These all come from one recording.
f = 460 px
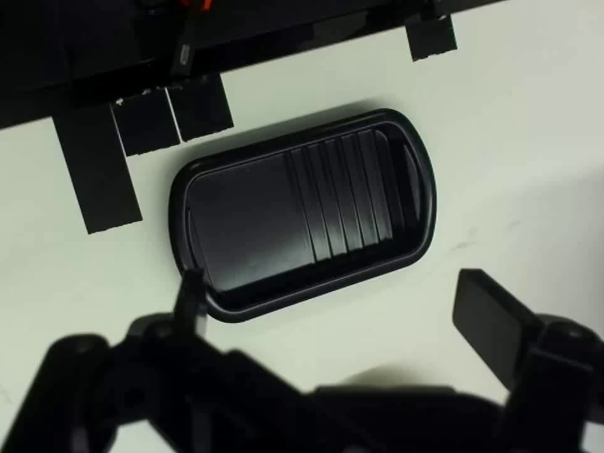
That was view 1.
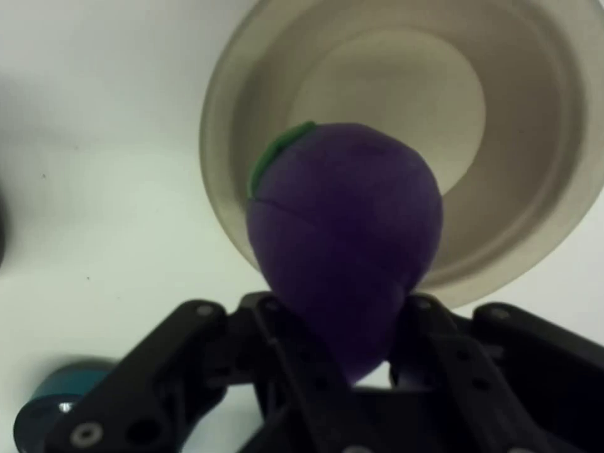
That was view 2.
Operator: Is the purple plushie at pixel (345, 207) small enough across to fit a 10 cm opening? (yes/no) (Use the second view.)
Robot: yes
